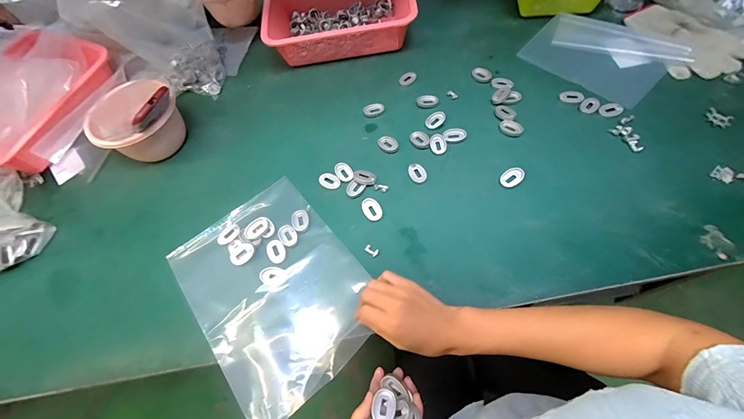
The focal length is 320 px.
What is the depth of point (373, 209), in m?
0.491
